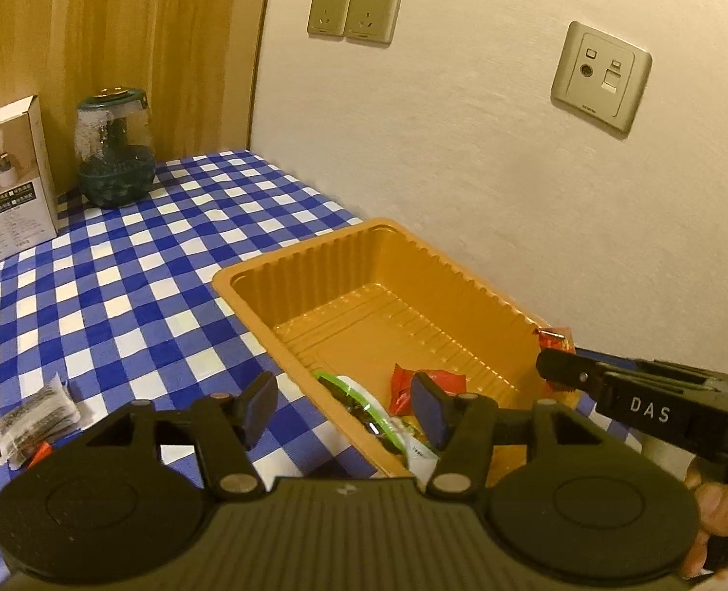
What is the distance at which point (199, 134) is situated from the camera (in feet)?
1.86

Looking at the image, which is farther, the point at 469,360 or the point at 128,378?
the point at 469,360

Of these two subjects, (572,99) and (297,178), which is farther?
(297,178)

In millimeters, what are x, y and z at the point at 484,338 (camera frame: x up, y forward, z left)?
(-41, 339, -117)

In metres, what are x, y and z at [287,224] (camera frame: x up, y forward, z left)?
(0.094, 0.468, 0.101)

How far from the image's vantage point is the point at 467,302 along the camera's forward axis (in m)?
0.34

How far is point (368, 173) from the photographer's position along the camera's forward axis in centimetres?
47.7

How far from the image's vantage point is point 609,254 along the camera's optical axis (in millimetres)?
293

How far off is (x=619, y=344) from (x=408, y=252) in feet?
0.82

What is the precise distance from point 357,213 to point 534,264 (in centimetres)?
26.4

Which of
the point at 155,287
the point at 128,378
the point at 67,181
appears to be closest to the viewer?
the point at 128,378

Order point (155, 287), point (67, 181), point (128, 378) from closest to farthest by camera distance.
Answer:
1. point (128, 378)
2. point (155, 287)
3. point (67, 181)

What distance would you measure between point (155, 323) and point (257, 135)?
1.544 ft

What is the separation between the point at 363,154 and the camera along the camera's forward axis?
0.47 metres

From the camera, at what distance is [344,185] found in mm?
519

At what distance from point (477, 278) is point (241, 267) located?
0.22m

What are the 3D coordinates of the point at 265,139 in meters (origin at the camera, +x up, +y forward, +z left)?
(0.291, 0.617, 0.182)

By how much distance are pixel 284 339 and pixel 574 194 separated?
0.31 metres

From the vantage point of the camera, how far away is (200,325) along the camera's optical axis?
0.31 m

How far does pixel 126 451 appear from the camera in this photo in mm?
60

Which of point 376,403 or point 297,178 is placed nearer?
point 376,403

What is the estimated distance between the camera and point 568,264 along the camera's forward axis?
32.8 centimetres

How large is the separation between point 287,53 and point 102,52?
306 mm
